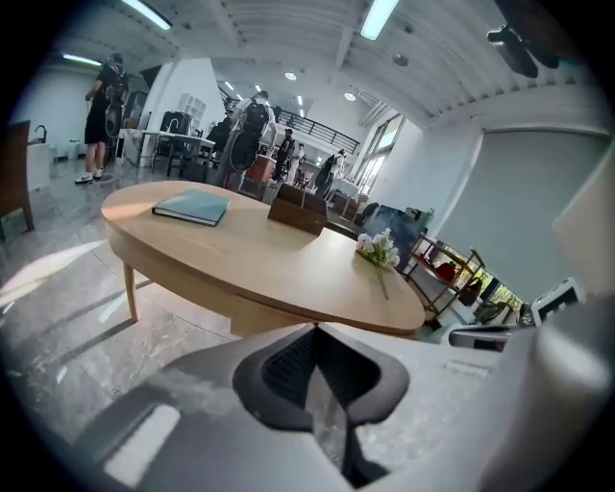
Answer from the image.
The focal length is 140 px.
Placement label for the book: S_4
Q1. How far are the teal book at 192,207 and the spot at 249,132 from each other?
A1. 5 feet

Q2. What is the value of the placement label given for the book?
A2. The placement label given for the book is S_4.

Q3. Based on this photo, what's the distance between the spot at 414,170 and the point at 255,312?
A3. 10 feet

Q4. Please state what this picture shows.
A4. The picture shows a fisheye view, from above a dark gripper, of a rounded wooden table in a large indoor space with people in the background.

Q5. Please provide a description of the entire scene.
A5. A light wooden table with rounded ends stands on a grey tiled floor, holding a blue-green book, a brown box-like object and some white flowers. Behind it, several people wearing dark equipment on their backs stand in a bright, white-walled room with ceiling lights. A shelf stands to the right of the table, and parts of a gripper are visible in the foreground.

